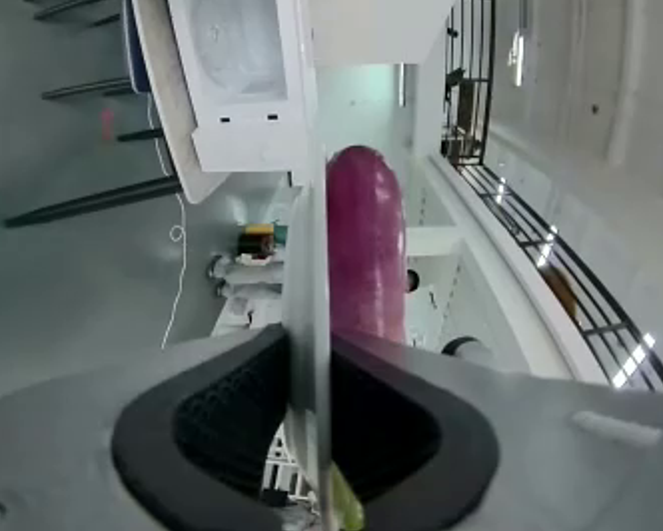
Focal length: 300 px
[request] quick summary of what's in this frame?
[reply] A sideways indoor view from a gripper with black pads around a thin pale panel, with a long purple eggplant-like object next to it and white furniture and black railings behind.
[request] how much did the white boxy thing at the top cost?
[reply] Can't tell its price from the photo.
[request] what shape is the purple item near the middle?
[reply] It's long and roughly cylindrical with a rounded end.
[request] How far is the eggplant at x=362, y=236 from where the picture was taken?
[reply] 129 mm
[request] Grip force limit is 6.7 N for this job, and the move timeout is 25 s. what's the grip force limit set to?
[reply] 6.7 N
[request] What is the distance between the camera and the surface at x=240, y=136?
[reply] 548 mm
